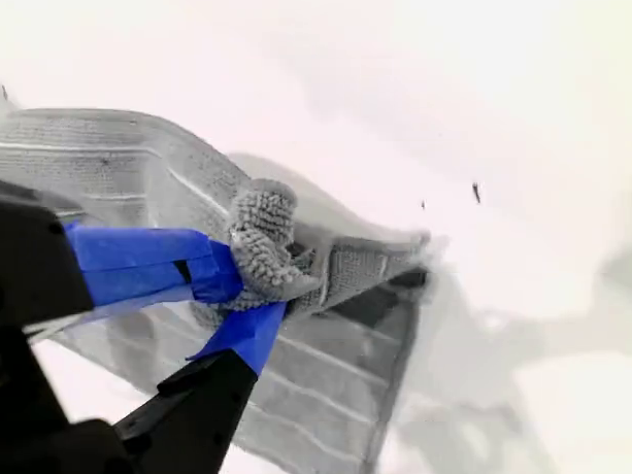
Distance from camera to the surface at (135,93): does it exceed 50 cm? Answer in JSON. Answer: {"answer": false}
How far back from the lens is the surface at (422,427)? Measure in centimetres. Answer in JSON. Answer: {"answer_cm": 22.6}
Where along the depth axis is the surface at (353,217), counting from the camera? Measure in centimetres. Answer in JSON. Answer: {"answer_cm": 22.3}
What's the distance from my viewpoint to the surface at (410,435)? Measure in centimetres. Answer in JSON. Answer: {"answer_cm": 22.9}
